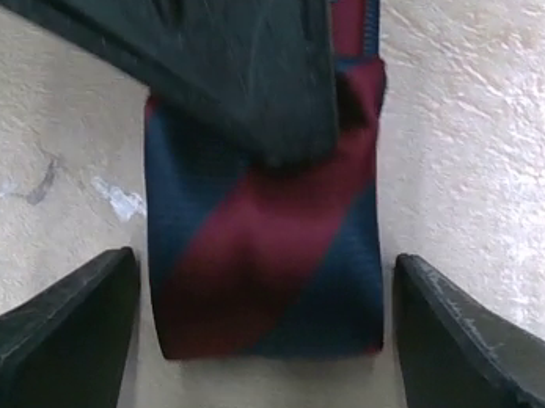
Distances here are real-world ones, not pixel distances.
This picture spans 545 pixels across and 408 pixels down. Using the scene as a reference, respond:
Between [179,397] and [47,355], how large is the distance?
0.059 meters

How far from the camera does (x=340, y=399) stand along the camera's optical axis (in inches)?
6.02

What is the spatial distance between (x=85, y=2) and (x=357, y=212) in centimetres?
5.8

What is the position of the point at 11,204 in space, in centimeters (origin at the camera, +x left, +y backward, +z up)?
(6.0, -15.8, 0.0)

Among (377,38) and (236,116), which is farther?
(377,38)

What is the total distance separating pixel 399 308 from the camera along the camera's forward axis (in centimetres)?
14.3

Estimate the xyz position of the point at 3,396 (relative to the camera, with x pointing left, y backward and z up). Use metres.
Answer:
(0.033, -0.085, -0.023)

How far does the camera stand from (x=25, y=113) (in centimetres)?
16.0

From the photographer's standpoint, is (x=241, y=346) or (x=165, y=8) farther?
(x=241, y=346)

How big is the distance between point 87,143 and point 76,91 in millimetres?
13

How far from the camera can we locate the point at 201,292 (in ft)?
0.398

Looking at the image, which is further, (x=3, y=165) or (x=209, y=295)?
(x=3, y=165)

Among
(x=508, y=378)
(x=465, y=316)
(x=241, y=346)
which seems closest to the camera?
(x=508, y=378)

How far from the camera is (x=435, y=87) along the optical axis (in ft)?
0.521

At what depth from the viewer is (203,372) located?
0.505 feet

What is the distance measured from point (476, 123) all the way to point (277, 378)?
0.245 ft

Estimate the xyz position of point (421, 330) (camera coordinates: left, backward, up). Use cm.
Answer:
(-2.6, -11.9, -2.2)

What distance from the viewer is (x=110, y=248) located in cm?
15.0

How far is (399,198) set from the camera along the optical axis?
0.514ft

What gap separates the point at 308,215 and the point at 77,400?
48 millimetres

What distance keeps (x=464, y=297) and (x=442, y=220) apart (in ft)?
0.142

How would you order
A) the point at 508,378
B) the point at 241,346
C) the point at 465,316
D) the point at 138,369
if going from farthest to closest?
the point at 138,369 > the point at 241,346 > the point at 465,316 > the point at 508,378

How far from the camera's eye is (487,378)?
0.083 meters
